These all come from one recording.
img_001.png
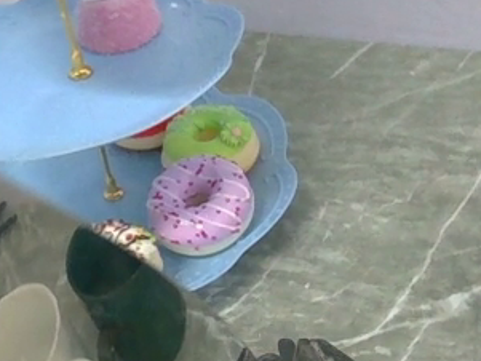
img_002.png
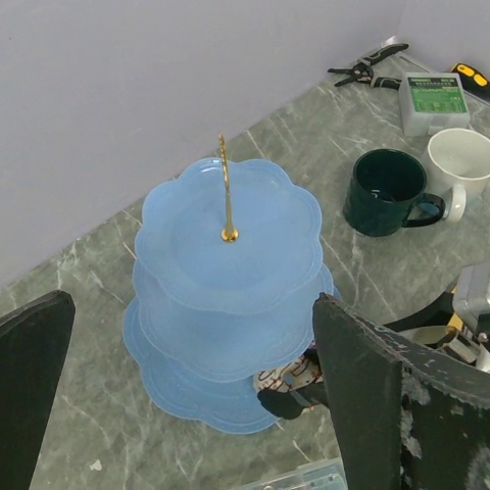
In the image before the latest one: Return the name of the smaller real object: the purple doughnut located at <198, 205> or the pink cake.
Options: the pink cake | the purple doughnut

the pink cake

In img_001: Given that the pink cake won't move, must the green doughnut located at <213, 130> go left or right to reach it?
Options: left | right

left

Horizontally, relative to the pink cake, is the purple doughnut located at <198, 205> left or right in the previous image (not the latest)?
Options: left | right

right

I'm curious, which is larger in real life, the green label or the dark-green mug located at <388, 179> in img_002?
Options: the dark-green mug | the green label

the dark-green mug

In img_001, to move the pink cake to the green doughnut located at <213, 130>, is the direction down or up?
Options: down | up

down

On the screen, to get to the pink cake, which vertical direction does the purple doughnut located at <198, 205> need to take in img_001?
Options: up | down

up

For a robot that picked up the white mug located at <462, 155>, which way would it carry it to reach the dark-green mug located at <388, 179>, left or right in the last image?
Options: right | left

left

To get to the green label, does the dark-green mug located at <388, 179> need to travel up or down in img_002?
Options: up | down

up

